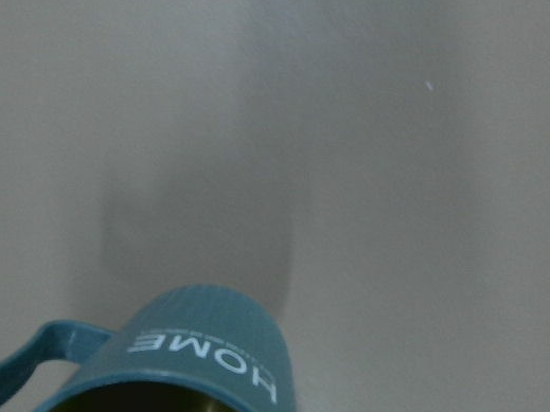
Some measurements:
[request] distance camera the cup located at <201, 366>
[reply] Approximately 0.125 m.
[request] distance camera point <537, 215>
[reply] Approximately 0.256 m.
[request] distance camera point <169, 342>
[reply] Approximately 0.134 m.
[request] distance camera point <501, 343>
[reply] Approximately 0.258 m.
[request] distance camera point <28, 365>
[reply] Approximately 0.169 m.
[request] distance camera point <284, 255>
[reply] Approximately 0.260 m.
